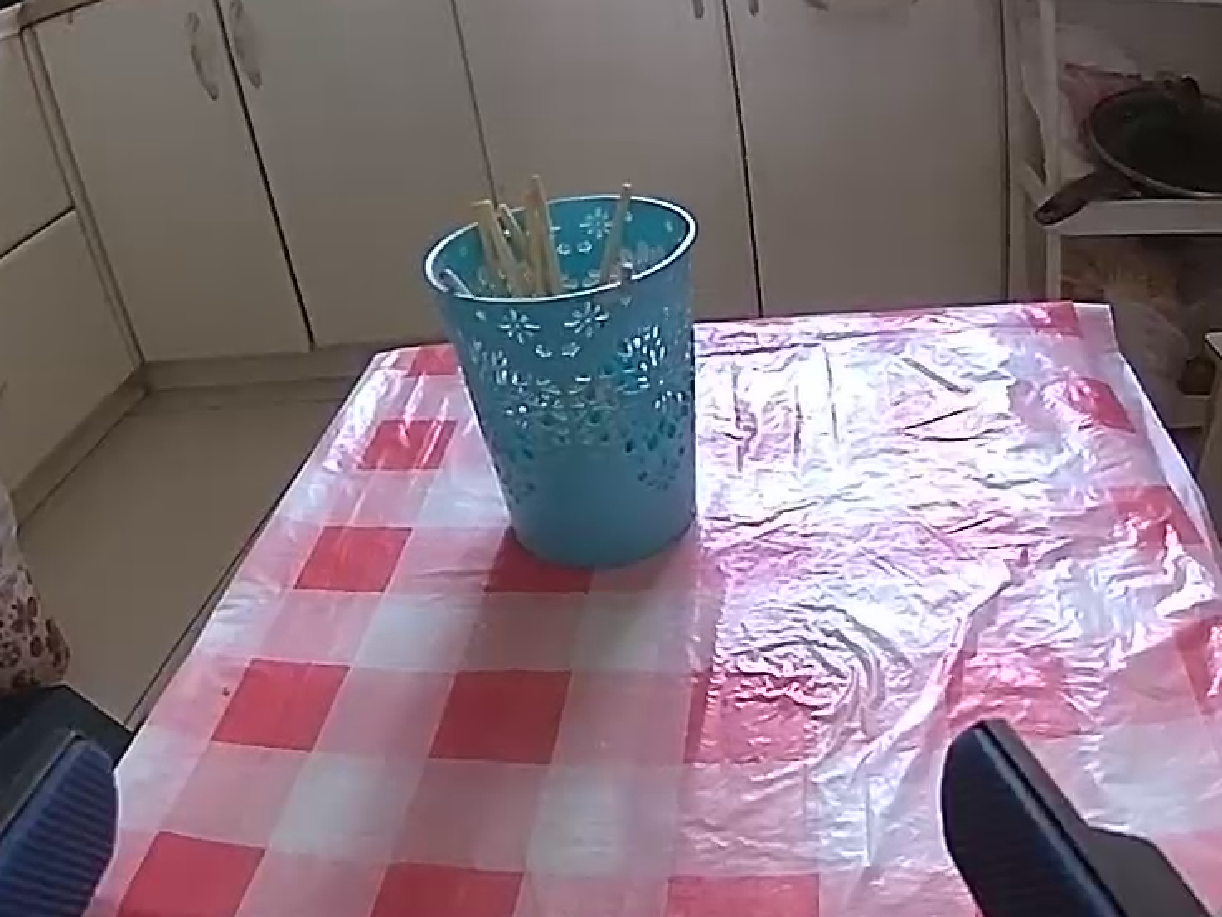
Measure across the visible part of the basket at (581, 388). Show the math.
Real size ≈ 10.6 cm
Edge pixels: (475, 408), (693, 369)
Size in the image = √((693 − 475)² + (408 − 369)²) = 221 px
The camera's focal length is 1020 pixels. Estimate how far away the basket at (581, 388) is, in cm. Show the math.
Depth = focal length × real size / size in the image = 1020 × 10.6 / 221 = 48.9 cm
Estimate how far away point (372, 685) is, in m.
0.477
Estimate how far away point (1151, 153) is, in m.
1.048
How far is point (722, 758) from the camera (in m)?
0.400
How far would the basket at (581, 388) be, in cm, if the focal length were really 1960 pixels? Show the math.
Depth = focal length × real size / size in the image = 1960 × 10.6 / 221 = 94.0 cm
